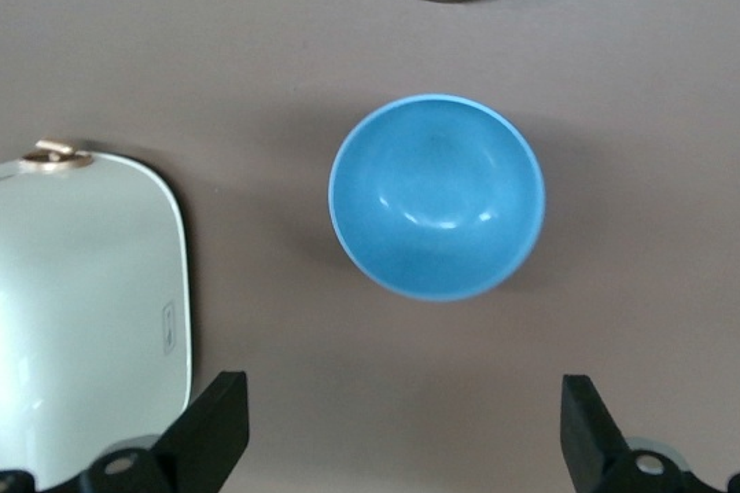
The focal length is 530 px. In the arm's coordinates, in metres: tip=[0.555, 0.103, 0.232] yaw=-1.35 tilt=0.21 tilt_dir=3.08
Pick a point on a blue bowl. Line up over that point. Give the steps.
Blue bowl: pixel (438, 198)
Spot straight below the gripper: (444, 182)
Error right in the image ≈ -0.004 m
Error up in the image ≈ -0.012 m
Image right, in the arm's axes = (cos(yaw), sin(yaw)) = (cos(-1.35), sin(-1.35)) = (0.219, -0.976)
Image up, in the arm's axes = (-sin(yaw), cos(yaw)) = (0.976, 0.219)
Move = error right × image right + error up × image up = -0.004 × (0.219, -0.976) + (-0.012) × (0.976, 0.219) = (-0.013, 0.001) m
Goal = tip + move = (0.555, 0.103) + (-0.013, 0.001) = (0.542, 0.104) m
Distance to move = √((-0.013)² + 0.001²) = 0.013 m
Already lined up (within 0.02 m)? 0.013 < 0.02, so yes
